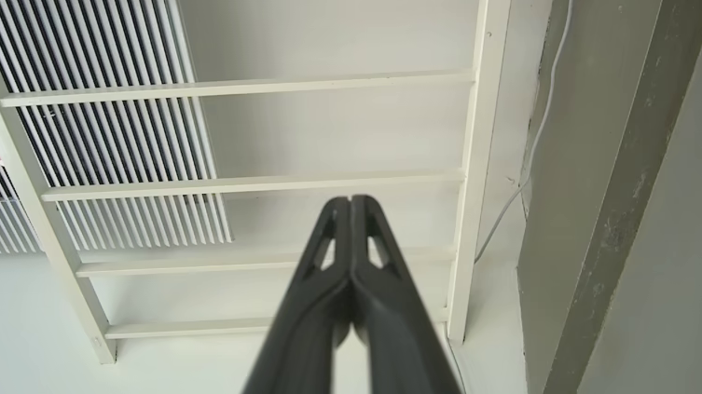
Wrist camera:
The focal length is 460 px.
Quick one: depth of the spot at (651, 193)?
around 71.3 centimeters
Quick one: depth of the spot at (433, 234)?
around 117.1 centimeters
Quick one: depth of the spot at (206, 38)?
around 92.7 centimeters
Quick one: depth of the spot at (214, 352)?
around 111.1 centimeters
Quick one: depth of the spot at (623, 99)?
around 65.6 centimeters
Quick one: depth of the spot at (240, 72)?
around 97.2 centimeters
